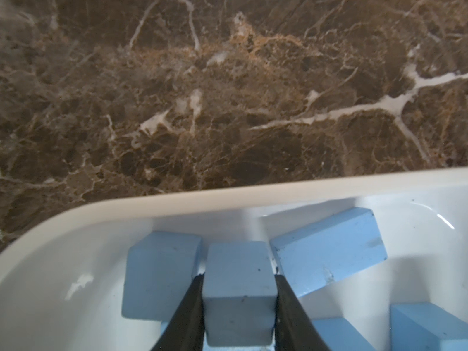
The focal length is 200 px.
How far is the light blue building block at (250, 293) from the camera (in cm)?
7.7
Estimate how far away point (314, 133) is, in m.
0.130
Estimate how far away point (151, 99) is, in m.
0.123
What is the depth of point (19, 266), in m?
0.054
